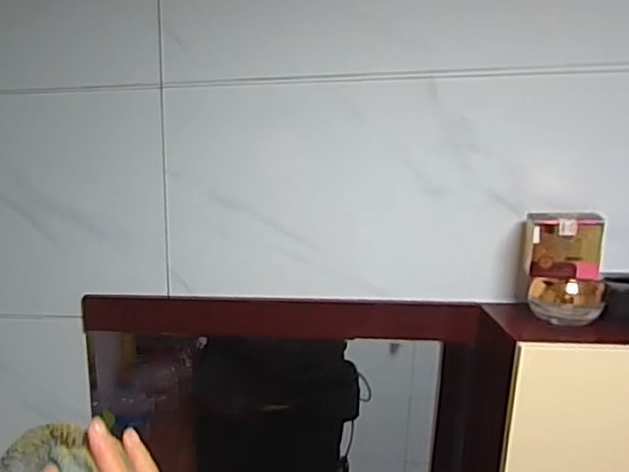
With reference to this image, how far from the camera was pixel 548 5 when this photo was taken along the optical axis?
759 mm

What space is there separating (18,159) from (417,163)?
499 mm

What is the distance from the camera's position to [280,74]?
0.76 metres

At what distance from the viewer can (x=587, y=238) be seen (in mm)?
708

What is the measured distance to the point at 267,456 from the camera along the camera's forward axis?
5.080 ft

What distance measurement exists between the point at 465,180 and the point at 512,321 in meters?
0.17

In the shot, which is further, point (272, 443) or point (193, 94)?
point (272, 443)

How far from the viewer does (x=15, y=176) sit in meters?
0.74

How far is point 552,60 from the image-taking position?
778 millimetres

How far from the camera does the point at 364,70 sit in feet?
2.56

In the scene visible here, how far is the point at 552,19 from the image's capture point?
764 millimetres

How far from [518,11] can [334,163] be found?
0.25 metres

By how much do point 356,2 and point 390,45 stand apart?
6.6 centimetres

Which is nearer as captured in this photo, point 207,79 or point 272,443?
point 207,79

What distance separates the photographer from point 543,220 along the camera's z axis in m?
0.72

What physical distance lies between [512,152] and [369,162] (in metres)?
0.15

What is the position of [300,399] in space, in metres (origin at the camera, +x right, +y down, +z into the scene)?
(-0.042, 0.414, 1.533)

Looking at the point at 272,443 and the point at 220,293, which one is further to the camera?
the point at 272,443

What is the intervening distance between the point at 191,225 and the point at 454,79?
1.130 feet

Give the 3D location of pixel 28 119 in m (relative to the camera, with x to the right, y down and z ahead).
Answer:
(-0.364, -0.152, 0.727)

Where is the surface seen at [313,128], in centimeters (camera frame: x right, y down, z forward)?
(-0.8, -13.0, 77.6)
